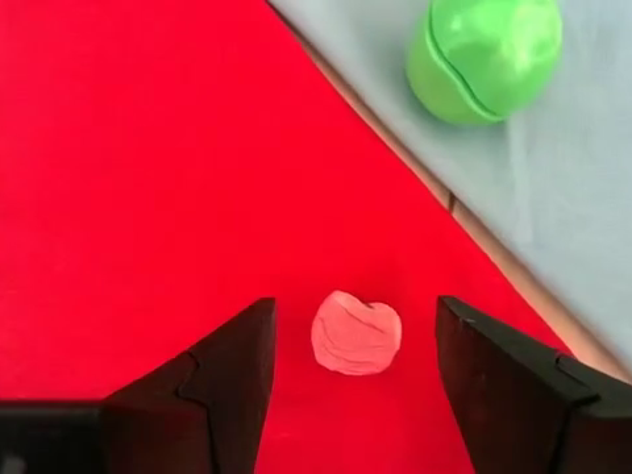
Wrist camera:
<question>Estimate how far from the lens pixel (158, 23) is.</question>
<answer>Depth: 6.8 inches.</answer>
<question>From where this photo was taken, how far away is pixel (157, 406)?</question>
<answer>Looks like 2.2 inches.</answer>
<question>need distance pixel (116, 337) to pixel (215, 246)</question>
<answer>Roughly 1.9 inches.</answer>
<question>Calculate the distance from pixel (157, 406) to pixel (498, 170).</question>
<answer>approx 5.8 inches</answer>
